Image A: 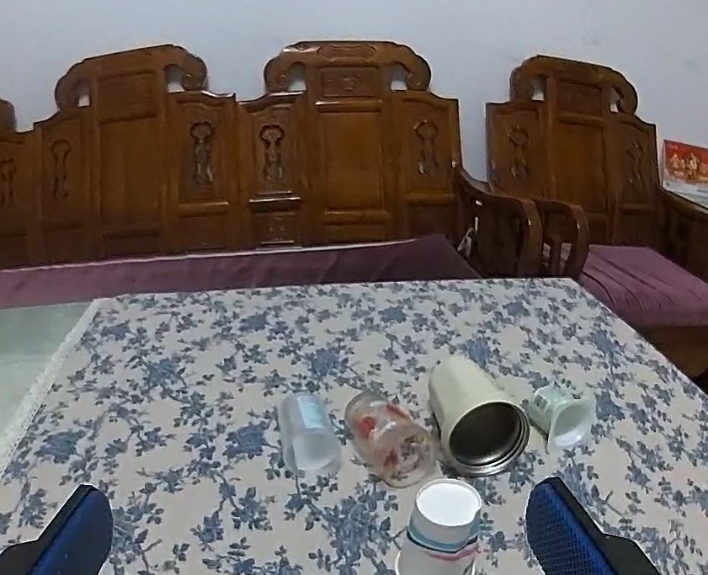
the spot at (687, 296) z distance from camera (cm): 121.2
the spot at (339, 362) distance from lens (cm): 72.8
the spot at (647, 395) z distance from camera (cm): 64.6
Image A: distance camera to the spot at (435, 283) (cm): 101.0
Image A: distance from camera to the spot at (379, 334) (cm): 80.5
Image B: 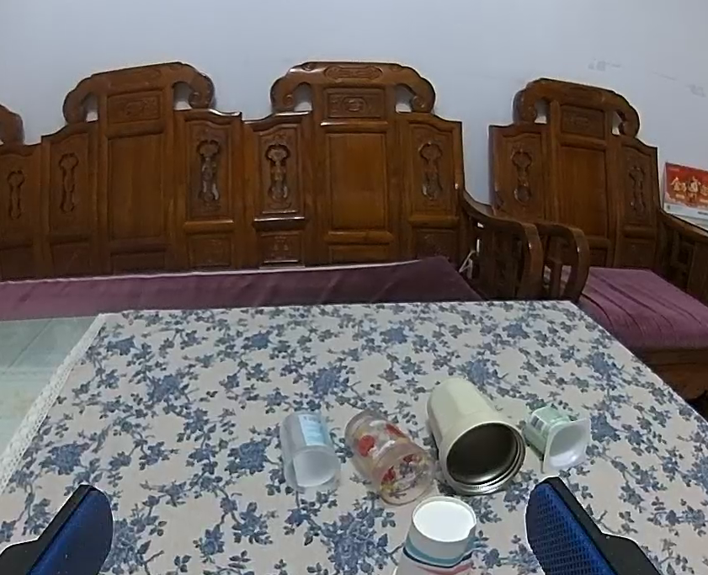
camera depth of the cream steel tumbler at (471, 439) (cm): 53.5
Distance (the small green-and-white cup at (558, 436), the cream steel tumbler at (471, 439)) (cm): 10.7
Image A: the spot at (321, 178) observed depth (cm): 159.5
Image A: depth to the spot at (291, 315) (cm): 86.8
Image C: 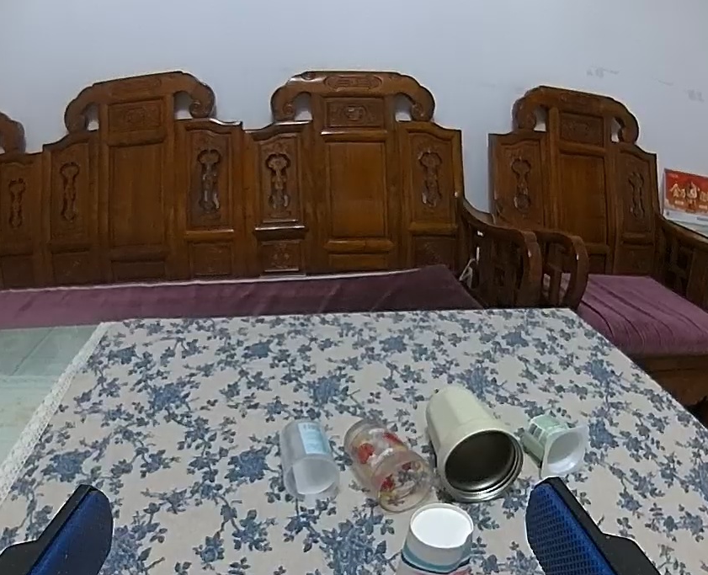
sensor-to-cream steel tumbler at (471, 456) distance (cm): 53.8
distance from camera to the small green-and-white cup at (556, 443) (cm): 54.6
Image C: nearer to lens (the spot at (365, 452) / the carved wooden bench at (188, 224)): spot at (365, 452)
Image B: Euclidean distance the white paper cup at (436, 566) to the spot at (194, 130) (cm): 150.7
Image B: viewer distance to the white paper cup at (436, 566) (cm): 35.5
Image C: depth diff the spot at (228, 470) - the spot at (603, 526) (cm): 9.1
